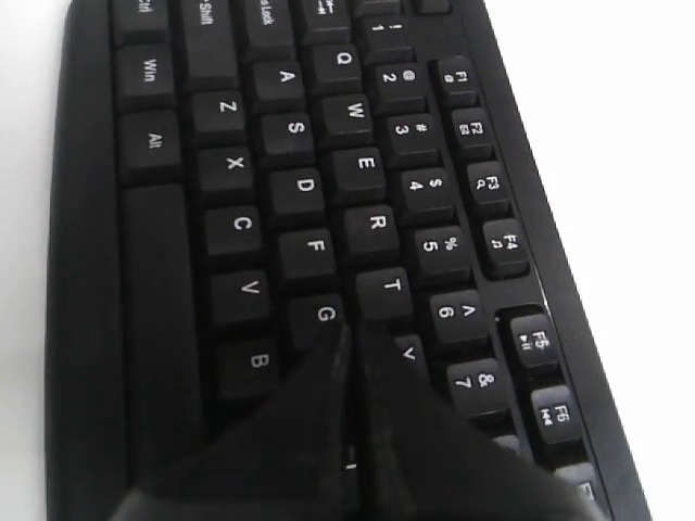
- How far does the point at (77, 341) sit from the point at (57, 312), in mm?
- 11 millimetres
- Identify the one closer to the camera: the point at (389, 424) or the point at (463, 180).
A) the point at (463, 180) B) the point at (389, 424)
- B)
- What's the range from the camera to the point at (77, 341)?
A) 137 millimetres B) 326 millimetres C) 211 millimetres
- A)
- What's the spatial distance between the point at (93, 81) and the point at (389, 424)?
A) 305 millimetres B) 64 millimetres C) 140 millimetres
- C)
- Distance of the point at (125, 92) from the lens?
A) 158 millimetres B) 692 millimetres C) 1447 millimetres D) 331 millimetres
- A)
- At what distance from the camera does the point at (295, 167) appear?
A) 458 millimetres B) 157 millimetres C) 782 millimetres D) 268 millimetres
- B)
